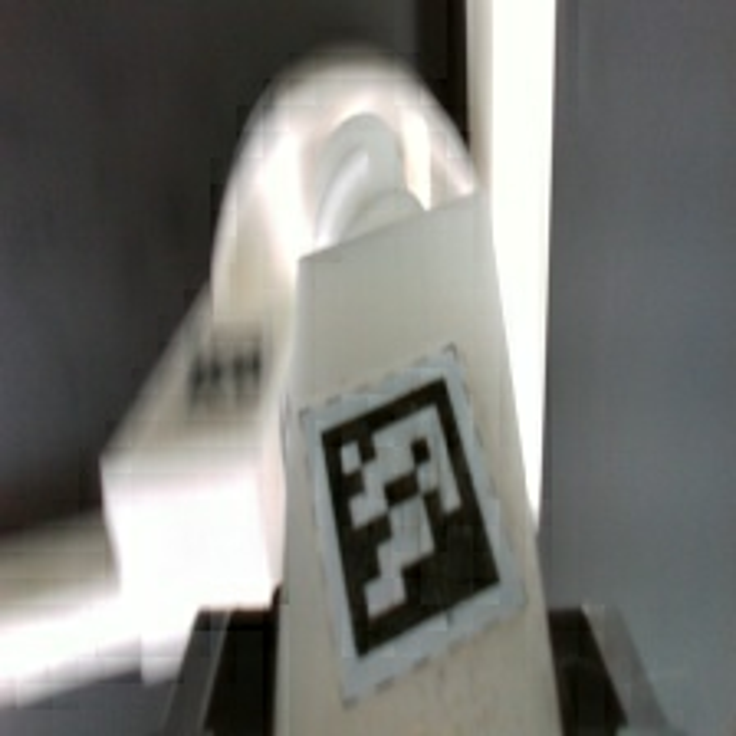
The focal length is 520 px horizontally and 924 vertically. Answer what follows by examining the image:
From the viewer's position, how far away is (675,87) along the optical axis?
8.34 inches

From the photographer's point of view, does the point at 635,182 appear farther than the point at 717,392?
No

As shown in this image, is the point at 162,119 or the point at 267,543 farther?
the point at 162,119

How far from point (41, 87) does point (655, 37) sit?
0.23 meters

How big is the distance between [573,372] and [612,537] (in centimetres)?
6.8

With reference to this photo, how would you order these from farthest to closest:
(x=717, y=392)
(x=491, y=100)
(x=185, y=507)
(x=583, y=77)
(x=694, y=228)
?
1. (x=717, y=392)
2. (x=694, y=228)
3. (x=583, y=77)
4. (x=491, y=100)
5. (x=185, y=507)

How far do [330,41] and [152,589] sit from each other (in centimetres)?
12.0

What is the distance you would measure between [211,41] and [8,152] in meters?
0.08

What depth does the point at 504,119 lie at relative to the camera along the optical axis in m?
0.17

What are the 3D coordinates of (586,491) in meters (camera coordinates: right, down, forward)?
(0.108, 0.037, 0.265)

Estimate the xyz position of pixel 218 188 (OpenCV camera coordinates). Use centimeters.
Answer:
(-5.9, -3.7, 19.7)

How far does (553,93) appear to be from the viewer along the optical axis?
0.20 metres

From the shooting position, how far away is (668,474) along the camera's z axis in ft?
0.89

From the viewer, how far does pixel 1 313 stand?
0.20 meters

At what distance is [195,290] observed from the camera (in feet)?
0.68

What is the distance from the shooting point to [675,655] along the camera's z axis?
0.31 m

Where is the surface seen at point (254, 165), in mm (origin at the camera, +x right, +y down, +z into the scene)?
(-42, -39, 183)

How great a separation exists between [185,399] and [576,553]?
0.22 m

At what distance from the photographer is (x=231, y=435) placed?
12.7 cm

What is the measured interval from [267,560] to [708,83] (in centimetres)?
20.5

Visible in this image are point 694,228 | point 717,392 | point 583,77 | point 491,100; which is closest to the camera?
point 491,100

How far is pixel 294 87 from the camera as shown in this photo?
0.19 metres

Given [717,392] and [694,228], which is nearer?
[694,228]
